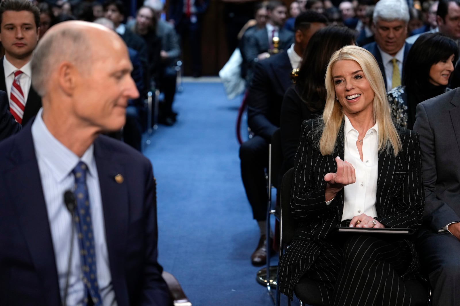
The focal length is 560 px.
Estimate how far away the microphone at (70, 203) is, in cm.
139.6
